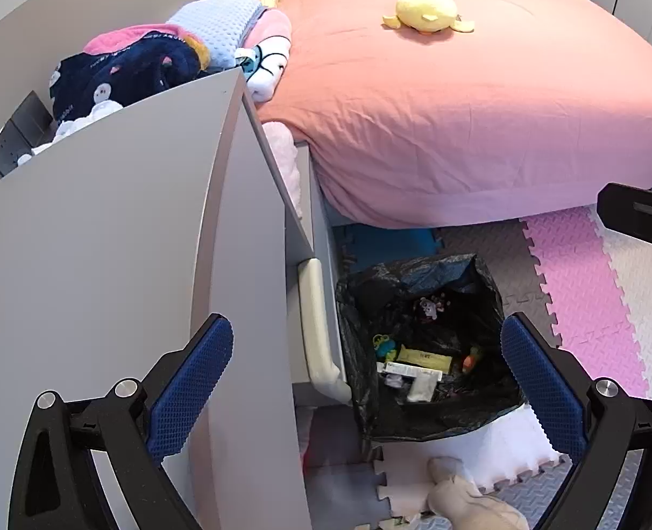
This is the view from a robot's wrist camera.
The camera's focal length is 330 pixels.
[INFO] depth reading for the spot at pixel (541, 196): 778 millimeters
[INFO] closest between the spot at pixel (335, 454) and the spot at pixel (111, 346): the spot at pixel (111, 346)
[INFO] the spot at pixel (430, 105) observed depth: 608 millimeters
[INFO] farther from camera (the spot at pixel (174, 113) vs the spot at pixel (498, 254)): the spot at pixel (498, 254)
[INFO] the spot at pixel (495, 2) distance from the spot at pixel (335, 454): 1586 millimeters
